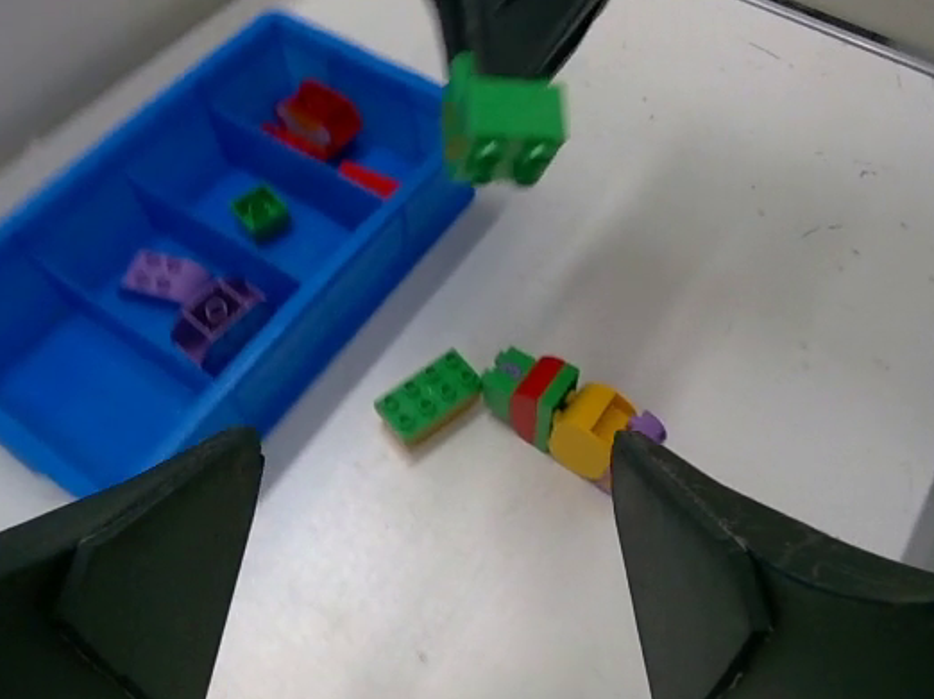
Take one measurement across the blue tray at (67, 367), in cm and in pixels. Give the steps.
Actual size ≈ 21.1 cm
Edges: (104, 139), (304, 386)
Apparent size = sqrt((304 - 104)^2 + (386 - 139)^2) = 318 px
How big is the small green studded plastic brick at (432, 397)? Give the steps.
Actual size ≈ 6.3 cm
Edges: (390, 427), (473, 370)
Apparent size = sqrt((473 - 390)^2 + (427 - 370)^2) = 101 px
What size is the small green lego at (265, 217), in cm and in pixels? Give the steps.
Actual size ≈ 3.9 cm
Edges: (249, 191), (275, 234)
Apparent size = sqrt((275 - 249)^2 + (234 - 191)^2) = 50 px
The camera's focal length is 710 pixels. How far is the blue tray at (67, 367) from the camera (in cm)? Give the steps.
Distance = focal length * actual size / apparent size = 710 * 21.1 / 318 = 47.1 cm
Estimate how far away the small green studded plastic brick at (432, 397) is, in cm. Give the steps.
Distance = focal length * actual size / apparent size = 710 * 6.3 / 101 = 44.3 cm
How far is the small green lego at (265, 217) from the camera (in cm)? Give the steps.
Distance = focal length * actual size / apparent size = 710 * 3.9 / 50 = 55.4 cm
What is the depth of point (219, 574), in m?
0.127
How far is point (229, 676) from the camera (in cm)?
38.9
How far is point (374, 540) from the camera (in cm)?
42.5
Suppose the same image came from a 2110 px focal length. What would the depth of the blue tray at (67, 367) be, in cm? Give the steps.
Distance = focal length * actual size / apparent size = 2110 * 21.1 / 318 = 140.0 cm
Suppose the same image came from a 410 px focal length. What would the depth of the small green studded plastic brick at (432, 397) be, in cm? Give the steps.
Distance = focal length * actual size / apparent size = 410 * 6.3 / 101 = 25.6 cm
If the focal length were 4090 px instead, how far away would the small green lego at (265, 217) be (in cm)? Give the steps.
Distance = focal length * actual size / apparent size = 4090 * 3.9 / 50 = 319.0 cm
